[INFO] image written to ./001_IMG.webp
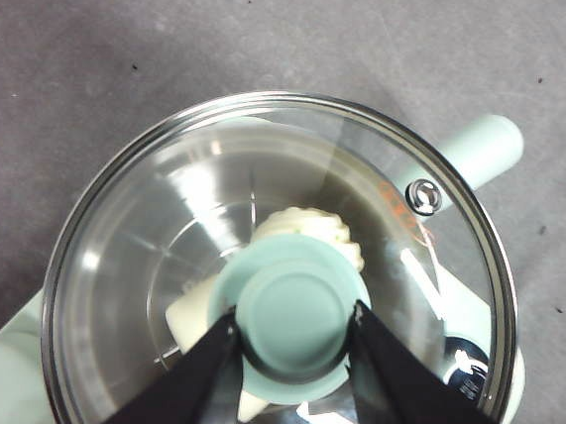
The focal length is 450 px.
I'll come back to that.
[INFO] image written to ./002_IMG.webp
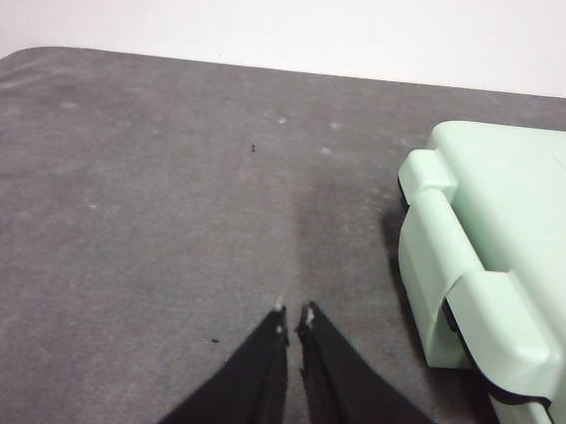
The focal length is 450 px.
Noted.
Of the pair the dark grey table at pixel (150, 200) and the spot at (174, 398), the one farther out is the dark grey table at pixel (150, 200).
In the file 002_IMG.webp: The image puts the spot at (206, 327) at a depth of 26.2 cm.
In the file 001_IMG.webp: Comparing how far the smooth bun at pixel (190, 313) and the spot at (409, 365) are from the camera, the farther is the smooth bun at pixel (190, 313).
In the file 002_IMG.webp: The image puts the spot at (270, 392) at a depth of 8.9 cm.
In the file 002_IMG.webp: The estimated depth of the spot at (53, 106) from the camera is 48.9 cm.
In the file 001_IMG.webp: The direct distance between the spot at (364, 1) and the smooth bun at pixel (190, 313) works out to 30.0 cm.
